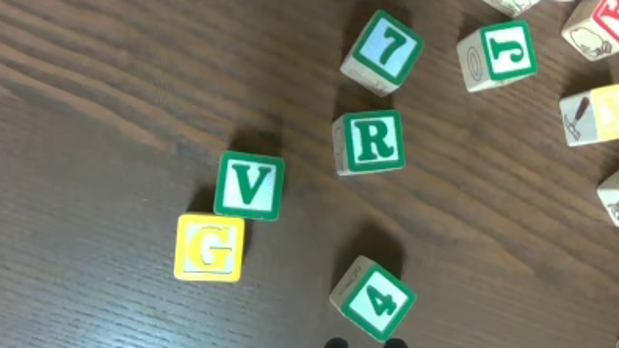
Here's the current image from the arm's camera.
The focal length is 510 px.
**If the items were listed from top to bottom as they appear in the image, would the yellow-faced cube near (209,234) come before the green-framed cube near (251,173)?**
no

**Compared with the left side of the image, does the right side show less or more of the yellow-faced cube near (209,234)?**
less

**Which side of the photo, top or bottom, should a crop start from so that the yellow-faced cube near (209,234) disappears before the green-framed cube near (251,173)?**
bottom

